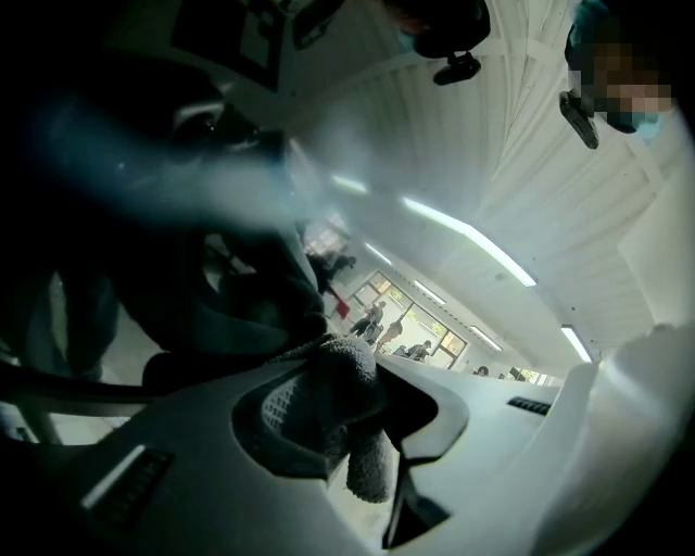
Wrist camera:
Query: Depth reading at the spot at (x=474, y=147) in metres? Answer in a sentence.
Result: The camera depth at the spot at (x=474, y=147) is 1.19 meters.
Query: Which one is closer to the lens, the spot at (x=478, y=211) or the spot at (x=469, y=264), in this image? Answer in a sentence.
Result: Weighing the spot at (x=478, y=211) against the spot at (x=469, y=264) for camera distance, the nearer is the spot at (x=478, y=211).
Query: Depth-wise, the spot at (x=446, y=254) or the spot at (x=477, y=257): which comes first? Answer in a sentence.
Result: Looking at the spot at (x=446, y=254) and the spot at (x=477, y=257), what sits nearer the lens is the spot at (x=477, y=257).
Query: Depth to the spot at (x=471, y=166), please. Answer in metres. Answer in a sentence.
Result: The camera is separated from the spot at (x=471, y=166) by 1.39 meters.
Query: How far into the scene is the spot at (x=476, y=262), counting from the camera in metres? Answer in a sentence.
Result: The spot at (x=476, y=262) lies at roughly 2.56 meters from the camera.
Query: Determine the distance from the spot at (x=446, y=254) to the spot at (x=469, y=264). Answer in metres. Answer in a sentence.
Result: As the crow flies, the spot at (x=446, y=254) to the spot at (x=469, y=264) is 0.49 meters.
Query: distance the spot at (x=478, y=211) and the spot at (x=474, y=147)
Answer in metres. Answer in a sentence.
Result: The segment joining the spot at (x=478, y=211) and the spot at (x=474, y=147) has a length of 0.87 meters.
